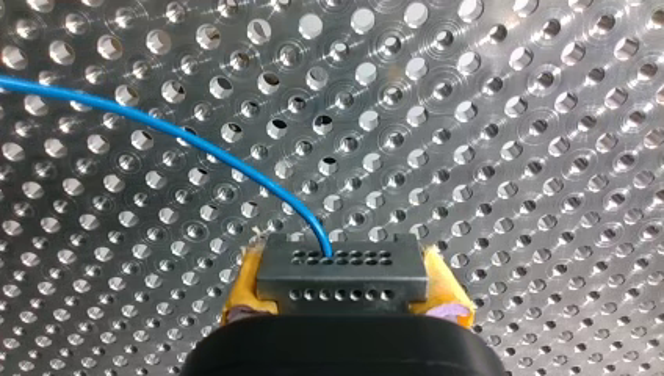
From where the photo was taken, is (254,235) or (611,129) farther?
(254,235)

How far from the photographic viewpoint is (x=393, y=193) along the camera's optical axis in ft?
0.720

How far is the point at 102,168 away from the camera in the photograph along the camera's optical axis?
0.216 metres

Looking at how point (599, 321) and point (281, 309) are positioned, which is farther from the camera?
point (599, 321)

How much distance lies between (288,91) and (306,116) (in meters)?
0.013

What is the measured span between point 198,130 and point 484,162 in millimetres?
127

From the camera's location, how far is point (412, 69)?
189 millimetres

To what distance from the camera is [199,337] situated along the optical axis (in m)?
0.274

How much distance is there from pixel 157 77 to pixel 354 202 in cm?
10.1

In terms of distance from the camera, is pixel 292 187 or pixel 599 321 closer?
pixel 292 187

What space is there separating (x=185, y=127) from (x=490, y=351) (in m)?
0.164

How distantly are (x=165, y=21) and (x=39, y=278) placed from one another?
16.0 cm

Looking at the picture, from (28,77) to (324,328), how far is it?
0.598 ft

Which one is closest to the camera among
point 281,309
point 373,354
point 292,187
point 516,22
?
point 373,354

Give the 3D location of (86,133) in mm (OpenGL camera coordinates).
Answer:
(-108, 29, -207)

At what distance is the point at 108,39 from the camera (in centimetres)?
18.5

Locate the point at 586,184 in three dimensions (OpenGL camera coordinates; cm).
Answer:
(11.4, 0.8, -21.4)

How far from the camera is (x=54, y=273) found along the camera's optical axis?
25.2 cm

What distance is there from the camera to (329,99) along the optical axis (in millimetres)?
196

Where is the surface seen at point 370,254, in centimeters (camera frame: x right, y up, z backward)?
(1.0, -1.4, -12.4)

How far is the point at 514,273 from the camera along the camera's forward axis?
0.244 meters

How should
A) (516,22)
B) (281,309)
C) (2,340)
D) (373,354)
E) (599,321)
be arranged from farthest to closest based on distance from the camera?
(2,340)
(599,321)
(516,22)
(281,309)
(373,354)

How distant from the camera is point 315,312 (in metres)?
0.116
